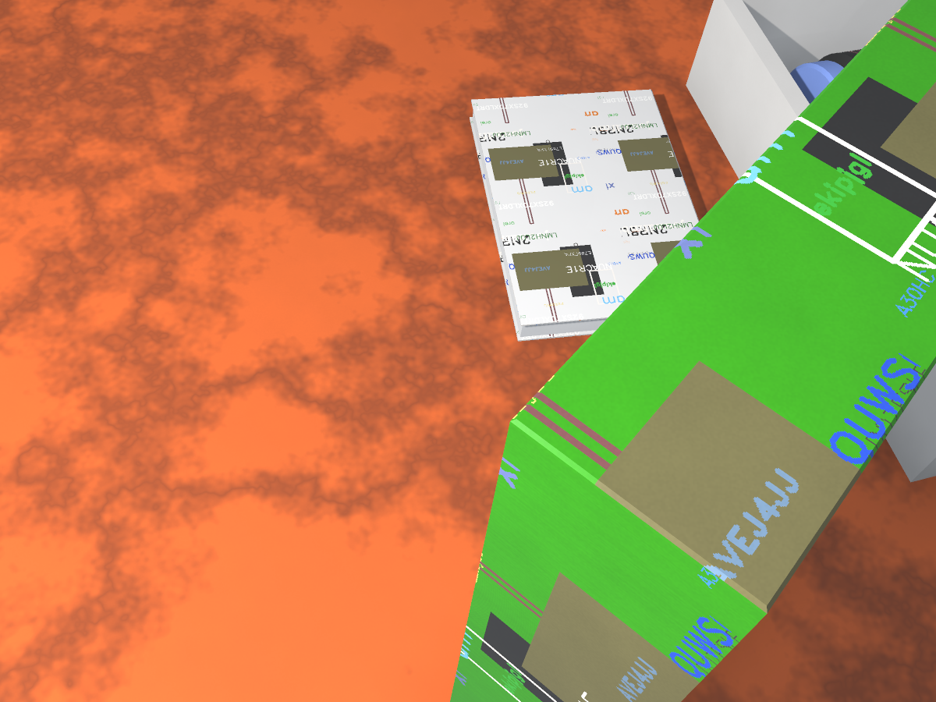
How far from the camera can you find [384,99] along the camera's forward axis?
0.640m

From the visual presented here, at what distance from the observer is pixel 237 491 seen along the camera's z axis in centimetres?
48.6

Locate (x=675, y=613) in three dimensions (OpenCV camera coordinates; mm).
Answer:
(40, 51, 194)

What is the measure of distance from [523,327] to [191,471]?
7.34 inches

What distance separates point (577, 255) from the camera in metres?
0.561

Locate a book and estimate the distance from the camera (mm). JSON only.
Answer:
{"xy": [578, 203], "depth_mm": 582}

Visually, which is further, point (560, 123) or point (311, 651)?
point (560, 123)

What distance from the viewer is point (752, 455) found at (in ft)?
0.613

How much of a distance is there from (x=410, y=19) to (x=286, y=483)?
354mm

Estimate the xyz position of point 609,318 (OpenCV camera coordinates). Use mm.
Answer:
(29, -7, 202)

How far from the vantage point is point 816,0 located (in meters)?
0.619

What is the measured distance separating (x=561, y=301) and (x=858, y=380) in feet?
1.140

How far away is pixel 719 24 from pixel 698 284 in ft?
1.491

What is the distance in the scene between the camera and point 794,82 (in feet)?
1.850

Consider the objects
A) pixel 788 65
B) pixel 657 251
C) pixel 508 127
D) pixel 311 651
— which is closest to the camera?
pixel 311 651

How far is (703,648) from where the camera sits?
196 millimetres

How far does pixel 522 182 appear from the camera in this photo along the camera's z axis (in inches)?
23.15

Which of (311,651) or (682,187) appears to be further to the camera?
(682,187)
